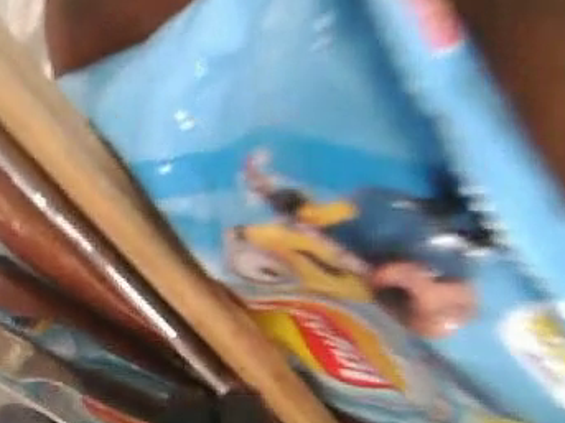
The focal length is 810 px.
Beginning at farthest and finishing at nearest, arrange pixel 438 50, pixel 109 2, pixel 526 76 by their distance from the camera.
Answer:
pixel 109 2
pixel 526 76
pixel 438 50

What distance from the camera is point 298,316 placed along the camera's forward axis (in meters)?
0.149

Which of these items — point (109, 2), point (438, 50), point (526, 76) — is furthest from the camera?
point (109, 2)

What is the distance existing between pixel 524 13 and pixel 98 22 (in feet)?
0.260

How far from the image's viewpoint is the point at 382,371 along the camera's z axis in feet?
0.497

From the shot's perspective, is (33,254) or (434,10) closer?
(434,10)

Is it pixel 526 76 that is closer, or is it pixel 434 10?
pixel 434 10

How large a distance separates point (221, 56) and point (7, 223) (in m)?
0.057

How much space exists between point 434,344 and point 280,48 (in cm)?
4.9

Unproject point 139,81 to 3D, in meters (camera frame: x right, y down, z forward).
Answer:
(-0.025, -0.023, 0.140)

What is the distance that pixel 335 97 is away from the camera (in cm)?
11.1

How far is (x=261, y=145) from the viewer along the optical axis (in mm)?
120

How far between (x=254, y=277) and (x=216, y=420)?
38 mm

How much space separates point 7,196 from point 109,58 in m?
0.034

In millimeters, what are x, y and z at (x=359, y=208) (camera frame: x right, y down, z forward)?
(11, 0, 114)

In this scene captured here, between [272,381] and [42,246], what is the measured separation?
5.2 centimetres

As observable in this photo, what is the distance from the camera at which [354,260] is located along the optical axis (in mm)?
120

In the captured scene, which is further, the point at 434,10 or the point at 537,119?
the point at 537,119

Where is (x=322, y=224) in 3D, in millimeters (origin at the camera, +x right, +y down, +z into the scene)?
(6, 2, 119)

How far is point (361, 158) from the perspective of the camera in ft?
0.365

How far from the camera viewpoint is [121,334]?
0.544ft

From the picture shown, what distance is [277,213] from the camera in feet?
0.401

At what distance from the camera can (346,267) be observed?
0.400 feet
